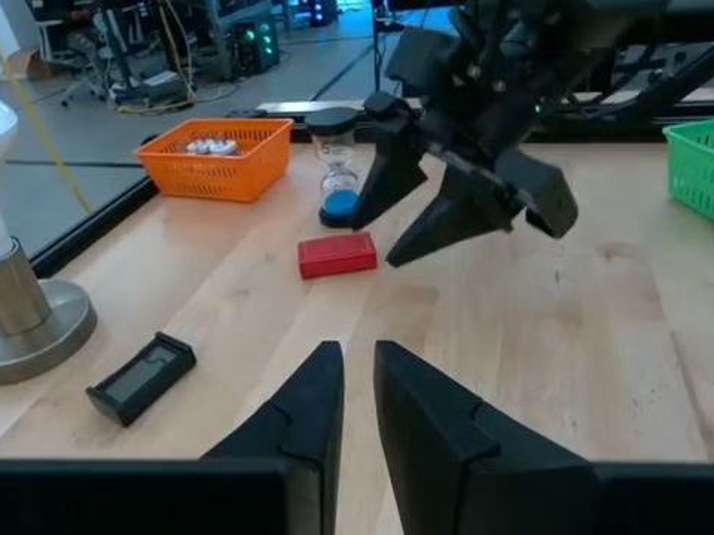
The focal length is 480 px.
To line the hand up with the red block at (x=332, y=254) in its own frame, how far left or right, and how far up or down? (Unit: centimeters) The sideways and vertical offset from the gripper's axis to the red block at (x=332, y=254) is 0.7 cm to the right and 6.2 cm down.
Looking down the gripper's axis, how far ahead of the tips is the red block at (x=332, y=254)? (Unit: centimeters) The axial distance from the jaws to the red block at (x=332, y=254) is 26.5 cm.
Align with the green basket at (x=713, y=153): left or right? The lateral correction needed for the green basket at (x=713, y=153) is to the right.
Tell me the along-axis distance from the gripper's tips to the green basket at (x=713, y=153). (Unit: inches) Along the gripper's pointing direction, the green basket at (x=713, y=153) lies ahead of the fingertips by 10.2 in.
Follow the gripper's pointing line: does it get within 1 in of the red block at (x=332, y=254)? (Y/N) N
